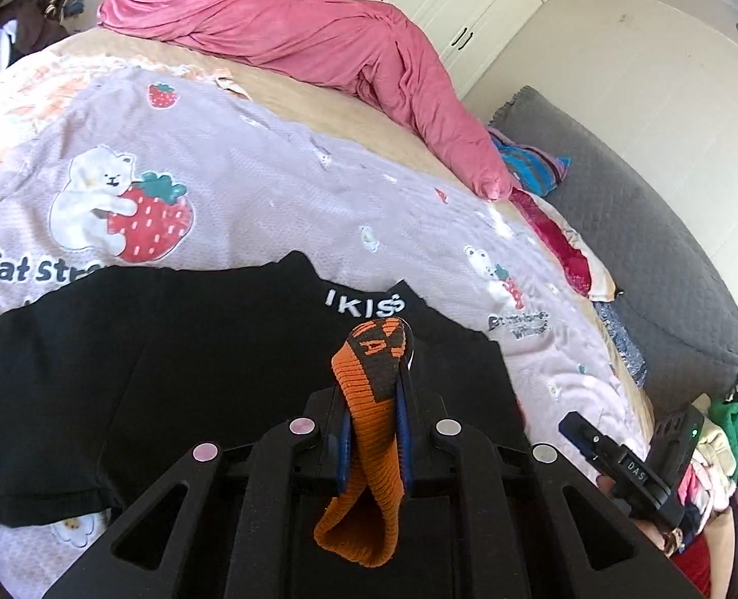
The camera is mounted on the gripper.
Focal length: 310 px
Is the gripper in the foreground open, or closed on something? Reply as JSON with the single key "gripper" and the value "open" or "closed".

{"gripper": "closed"}

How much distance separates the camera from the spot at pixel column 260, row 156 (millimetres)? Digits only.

370

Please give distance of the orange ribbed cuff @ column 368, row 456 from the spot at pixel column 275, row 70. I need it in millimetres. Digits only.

1042

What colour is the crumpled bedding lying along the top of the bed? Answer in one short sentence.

The crumpled bedding is pink.

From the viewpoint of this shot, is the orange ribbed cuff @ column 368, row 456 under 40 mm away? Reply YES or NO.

NO

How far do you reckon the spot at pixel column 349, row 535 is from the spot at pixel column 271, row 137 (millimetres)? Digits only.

480

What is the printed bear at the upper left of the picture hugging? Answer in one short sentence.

It is hugging a strawberry.

